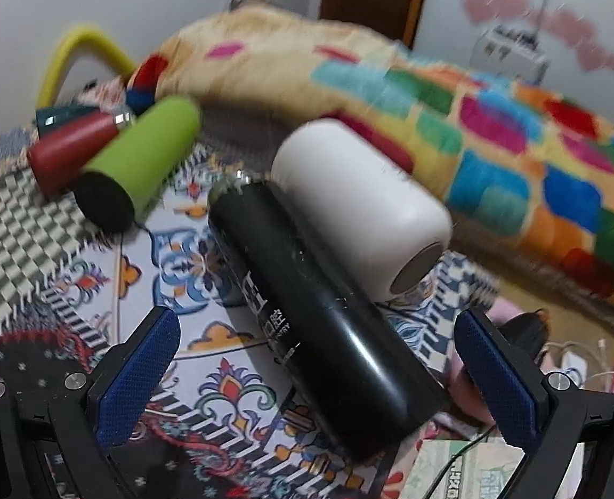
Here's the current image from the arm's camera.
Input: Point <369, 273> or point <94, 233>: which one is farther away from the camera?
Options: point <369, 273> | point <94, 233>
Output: point <94, 233>
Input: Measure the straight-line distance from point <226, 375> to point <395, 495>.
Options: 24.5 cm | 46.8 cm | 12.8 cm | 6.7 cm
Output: 12.8 cm
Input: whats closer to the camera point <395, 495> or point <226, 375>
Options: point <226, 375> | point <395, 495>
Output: point <395, 495>
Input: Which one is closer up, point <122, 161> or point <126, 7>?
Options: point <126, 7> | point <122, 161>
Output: point <122, 161>
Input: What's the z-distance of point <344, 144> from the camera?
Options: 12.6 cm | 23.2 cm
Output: 23.2 cm
